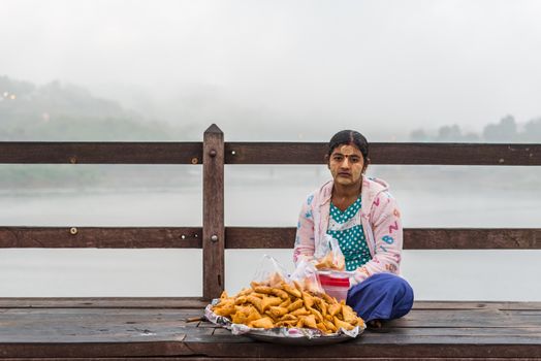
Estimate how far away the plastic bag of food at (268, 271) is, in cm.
297.1
